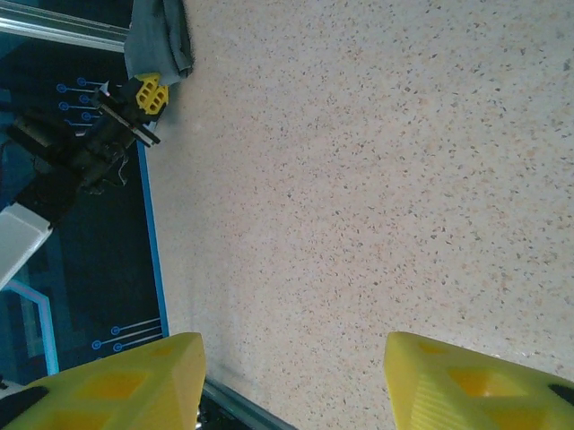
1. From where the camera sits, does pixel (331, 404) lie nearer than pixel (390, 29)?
nope
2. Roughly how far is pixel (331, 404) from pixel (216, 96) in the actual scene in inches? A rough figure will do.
16
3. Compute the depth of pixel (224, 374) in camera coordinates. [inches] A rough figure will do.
22
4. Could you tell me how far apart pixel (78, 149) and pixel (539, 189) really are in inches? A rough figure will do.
21
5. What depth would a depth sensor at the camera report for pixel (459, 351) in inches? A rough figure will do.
3
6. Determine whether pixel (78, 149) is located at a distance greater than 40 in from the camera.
nope
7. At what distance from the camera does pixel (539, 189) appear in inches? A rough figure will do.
8
